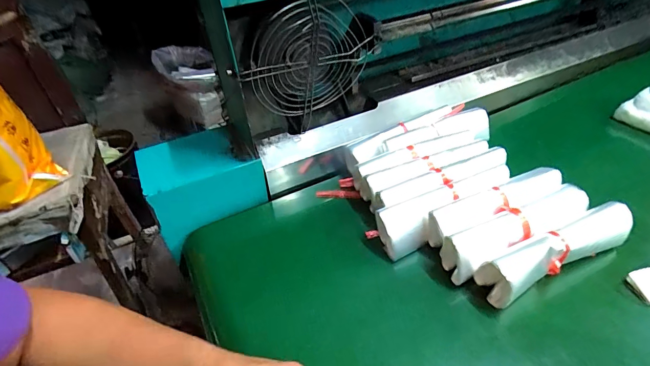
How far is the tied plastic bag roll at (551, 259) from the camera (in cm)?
44.0
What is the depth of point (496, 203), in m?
0.476
